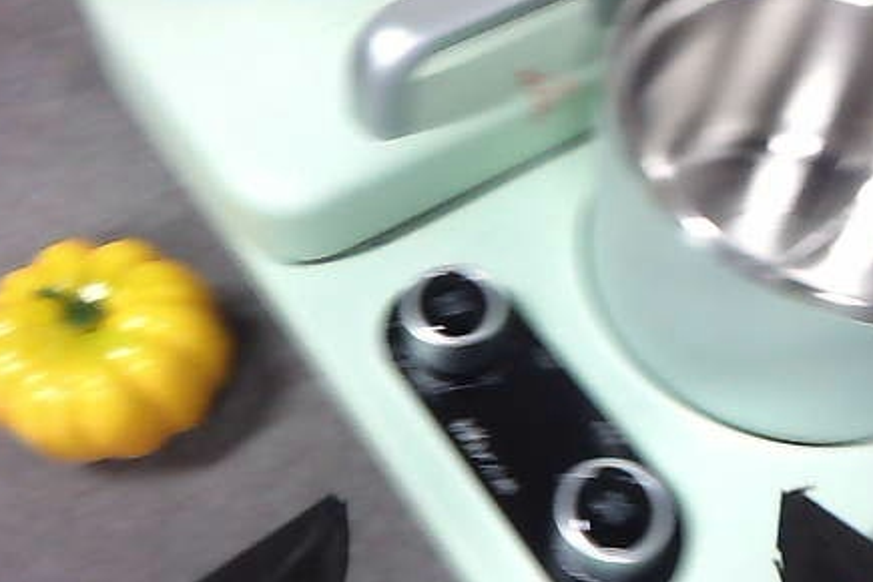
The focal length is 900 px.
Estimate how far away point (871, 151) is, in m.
0.338
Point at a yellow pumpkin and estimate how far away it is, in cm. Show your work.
Pixel: (97, 352)
Opposite edges: (37, 448), (159, 255)
Size in the image = √((159 − 37)² + (448 − 255)²) = 228 px
Actual size ≈ 7.7 cm
Depth = focal length × actual size / size in the image = 900 × 7.7 / 228 = 30.4 cm
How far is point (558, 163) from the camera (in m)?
0.363
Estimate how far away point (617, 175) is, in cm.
27.3
